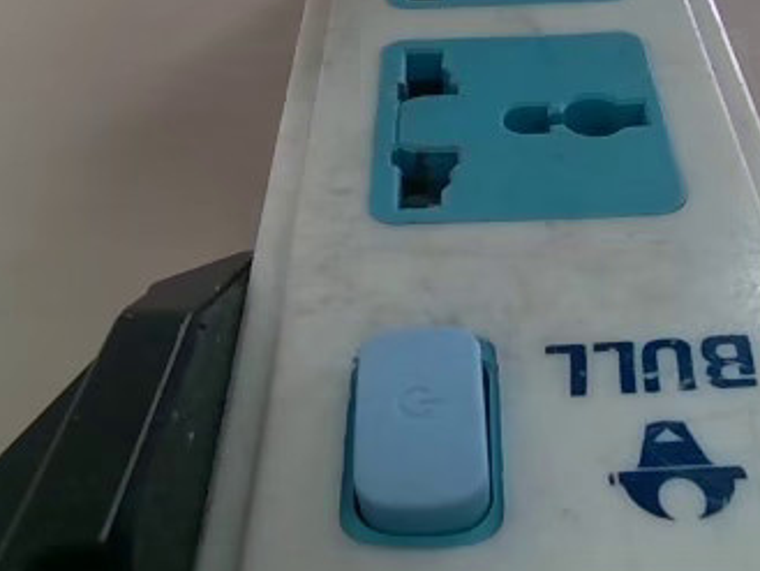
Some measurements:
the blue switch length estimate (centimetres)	1.7
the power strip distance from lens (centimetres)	6.9
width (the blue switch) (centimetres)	1.1
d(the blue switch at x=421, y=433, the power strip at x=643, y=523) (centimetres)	1.8
